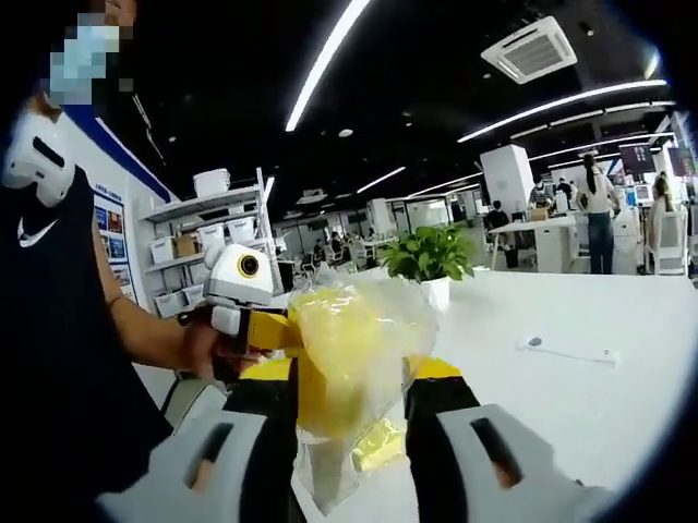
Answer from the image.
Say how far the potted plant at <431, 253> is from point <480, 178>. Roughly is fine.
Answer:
That's roughly 217 inches.
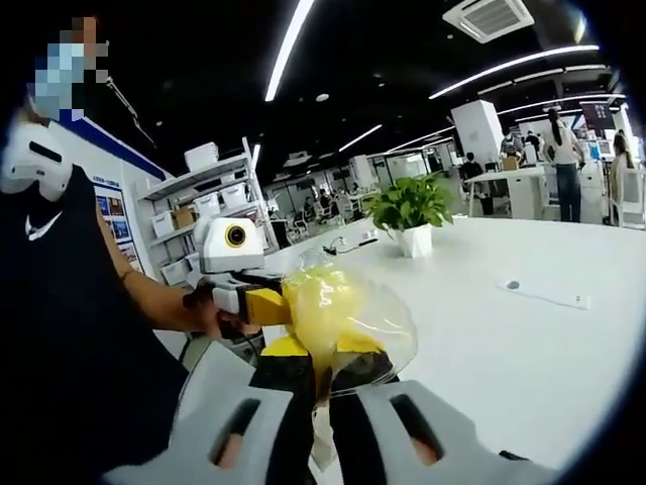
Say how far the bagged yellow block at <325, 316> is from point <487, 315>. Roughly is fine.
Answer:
That's roughly 18 inches.
